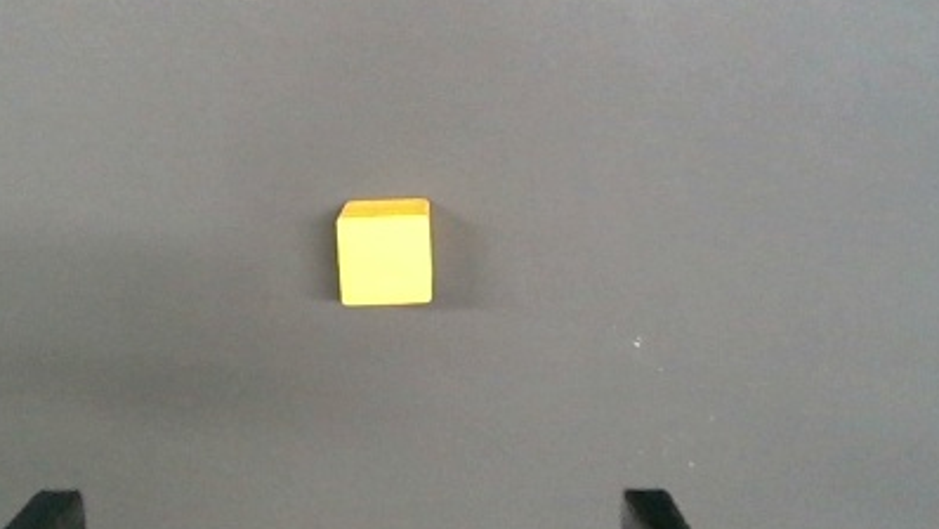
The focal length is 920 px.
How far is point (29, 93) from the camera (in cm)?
54.5
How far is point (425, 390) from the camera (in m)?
0.569
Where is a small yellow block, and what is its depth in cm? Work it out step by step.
Pixel: (381, 232)
Edge pixels: (338, 254), (429, 250)
Apparent size = sqrt((429 - 338)^2 + (254 - 250)^2) = 91 px
Actual size ≈ 5.0 cm
Distance = focal length * actual size / apparent size = 920 * 5.0 / 91 = 50.5 cm
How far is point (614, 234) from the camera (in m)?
0.546
